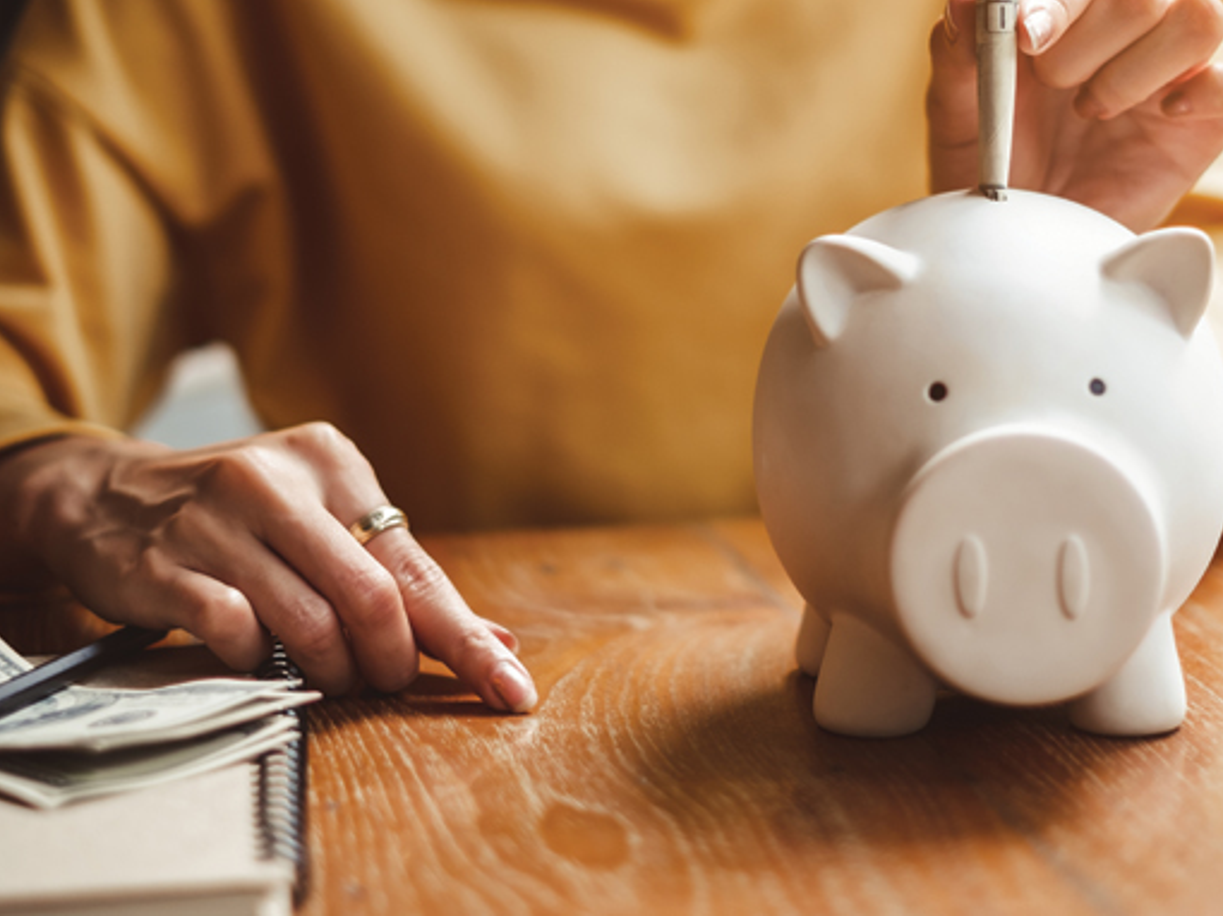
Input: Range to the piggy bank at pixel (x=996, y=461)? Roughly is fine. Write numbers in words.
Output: fifty-one centimetres
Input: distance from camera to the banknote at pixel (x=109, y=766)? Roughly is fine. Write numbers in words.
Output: fifty-three centimetres
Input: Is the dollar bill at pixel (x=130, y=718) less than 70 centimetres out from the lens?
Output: yes
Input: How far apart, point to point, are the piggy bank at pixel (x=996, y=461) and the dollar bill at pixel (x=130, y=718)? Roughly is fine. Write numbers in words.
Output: twenty-seven centimetres
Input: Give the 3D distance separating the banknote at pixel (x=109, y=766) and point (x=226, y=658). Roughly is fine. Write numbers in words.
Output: ten centimetres
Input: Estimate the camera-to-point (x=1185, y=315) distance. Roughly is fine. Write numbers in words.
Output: fifty-five centimetres
